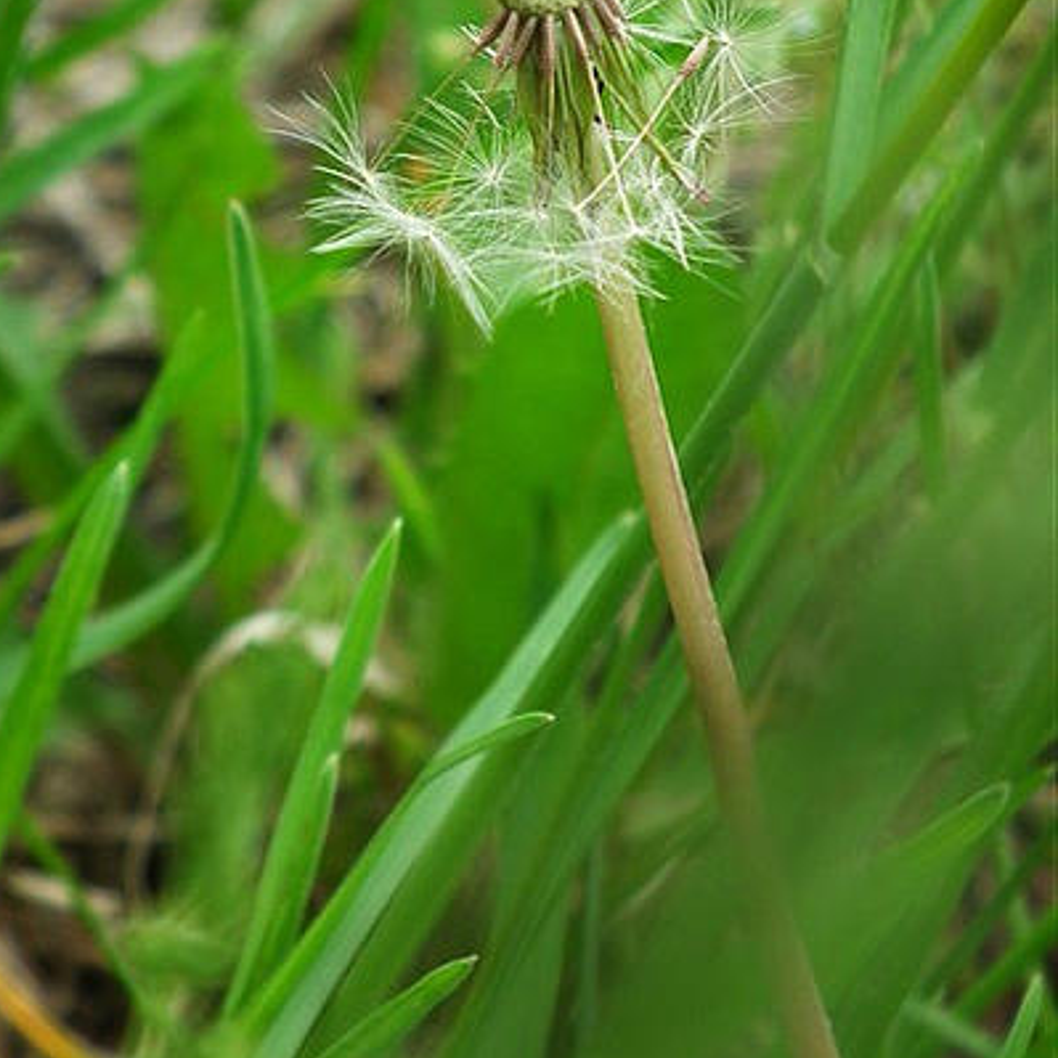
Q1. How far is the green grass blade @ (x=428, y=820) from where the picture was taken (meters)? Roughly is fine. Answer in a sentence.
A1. Along the camera's viewing axis, the green grass blade @ (x=428, y=820) is 0.33 m out.

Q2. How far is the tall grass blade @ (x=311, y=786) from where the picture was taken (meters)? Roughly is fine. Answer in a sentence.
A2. Along the camera's viewing axis, the tall grass blade @ (x=311, y=786) is 0.33 m out.

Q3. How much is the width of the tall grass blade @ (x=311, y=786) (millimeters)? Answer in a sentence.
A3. Edge to edge, the tall grass blade @ (x=311, y=786) spans 4 mm.

